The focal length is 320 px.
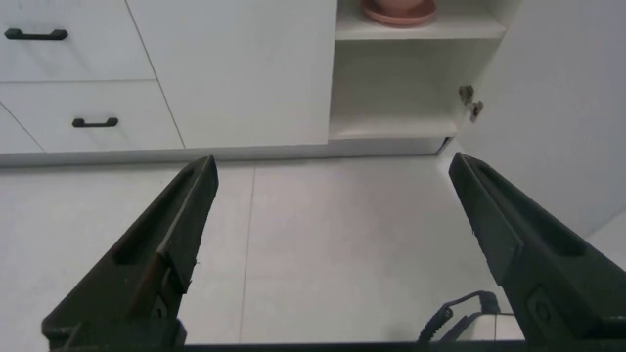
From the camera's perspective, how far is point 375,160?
1019 mm

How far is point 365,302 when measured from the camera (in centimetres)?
73.4

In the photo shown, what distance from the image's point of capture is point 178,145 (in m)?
0.861

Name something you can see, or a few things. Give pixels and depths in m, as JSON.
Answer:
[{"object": "plate", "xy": [400, 20], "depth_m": 0.672}]

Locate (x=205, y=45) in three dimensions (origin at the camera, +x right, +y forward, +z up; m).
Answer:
(-0.213, 0.659, 0.282)

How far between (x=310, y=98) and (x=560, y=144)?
1.744 feet

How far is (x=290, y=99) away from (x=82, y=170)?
2.220 feet

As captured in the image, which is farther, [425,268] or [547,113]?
[425,268]

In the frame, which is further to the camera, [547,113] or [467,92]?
[467,92]

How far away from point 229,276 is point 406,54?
3.173 feet

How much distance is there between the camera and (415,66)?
1117 millimetres

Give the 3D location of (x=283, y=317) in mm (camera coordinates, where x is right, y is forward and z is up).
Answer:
(-58, 708, -301)

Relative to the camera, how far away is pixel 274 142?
2.888ft

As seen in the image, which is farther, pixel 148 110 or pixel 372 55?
pixel 372 55

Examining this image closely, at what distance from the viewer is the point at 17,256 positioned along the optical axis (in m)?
0.778

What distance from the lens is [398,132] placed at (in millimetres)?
907

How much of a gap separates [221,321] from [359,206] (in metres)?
0.457

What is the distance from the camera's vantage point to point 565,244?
8.2 centimetres
